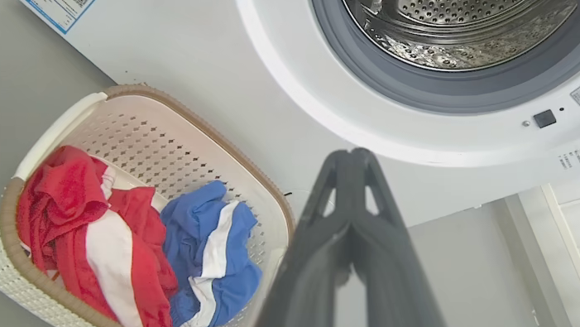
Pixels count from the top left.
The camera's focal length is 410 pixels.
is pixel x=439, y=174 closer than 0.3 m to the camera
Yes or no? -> no
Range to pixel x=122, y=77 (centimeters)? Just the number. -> 59.1
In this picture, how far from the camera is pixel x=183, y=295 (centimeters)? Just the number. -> 50.4
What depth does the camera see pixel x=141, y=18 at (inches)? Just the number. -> 20.1
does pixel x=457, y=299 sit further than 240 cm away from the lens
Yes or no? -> no
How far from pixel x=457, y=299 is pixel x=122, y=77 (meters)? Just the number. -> 1.050
